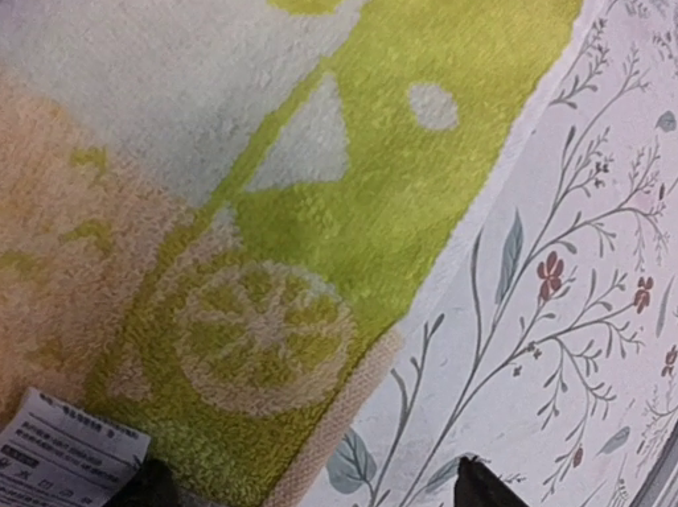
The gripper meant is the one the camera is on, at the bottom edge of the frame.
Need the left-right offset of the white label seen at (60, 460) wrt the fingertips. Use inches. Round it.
2 inches left
